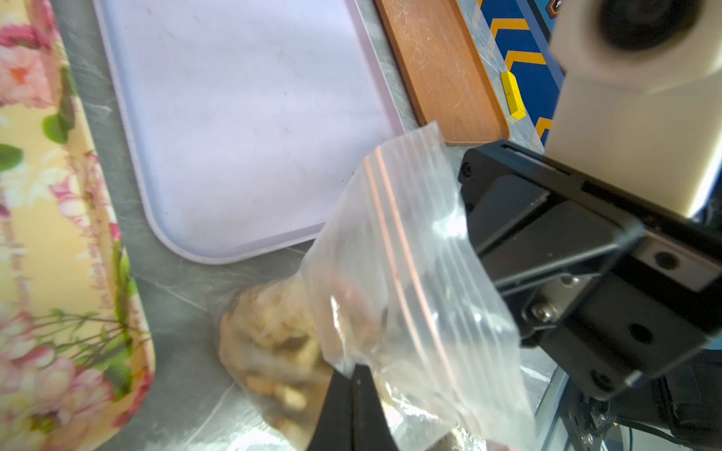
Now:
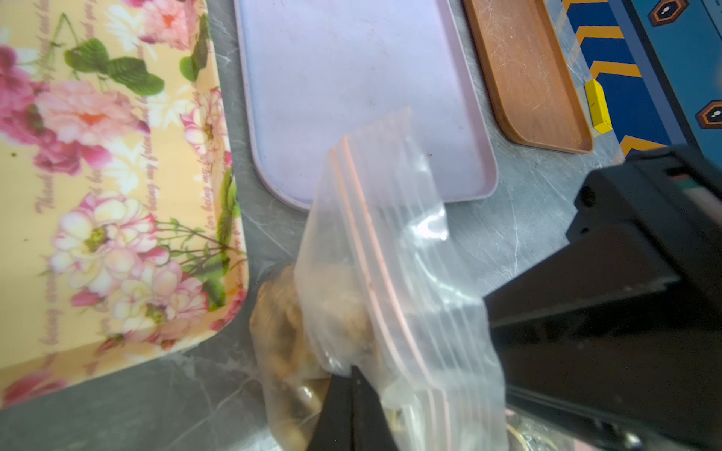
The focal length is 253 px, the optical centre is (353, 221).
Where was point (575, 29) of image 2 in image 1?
[489, 23]
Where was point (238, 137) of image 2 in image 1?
[131, 197]
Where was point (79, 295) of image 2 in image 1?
out of view
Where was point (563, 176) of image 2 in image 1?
hidden
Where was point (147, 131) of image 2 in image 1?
[5, 215]
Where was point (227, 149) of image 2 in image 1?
[112, 220]
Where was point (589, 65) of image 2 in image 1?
[504, 56]
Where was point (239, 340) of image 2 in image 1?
[158, 419]
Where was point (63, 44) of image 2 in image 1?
out of view
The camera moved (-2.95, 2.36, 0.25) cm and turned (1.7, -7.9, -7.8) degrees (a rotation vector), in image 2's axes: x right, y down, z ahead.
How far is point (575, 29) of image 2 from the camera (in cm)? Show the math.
In image 1: (489, 23)
Lens distortion: small, but non-square pixels can throw off triangulation
Estimated depth: about 56.3 cm
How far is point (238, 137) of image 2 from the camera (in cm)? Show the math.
In image 1: (131, 197)
Lens distortion: small
Without the rotation = (131, 197) rotated by (-1.7, 7.9, 7.8) degrees = (191, 182)
Parallax in x = 191 - 238 = -47 px
Pixels from centre = 191 - 353 = -162 px
Depth = (focal length * move right - pixels from centre * move ahead) / parallax = (253 * (-2.95) - (-162) * 0.25) / (-47) = (-746.35 - (-40.5)) / (-47) = -705.85 / (-47) = 15.0 cm
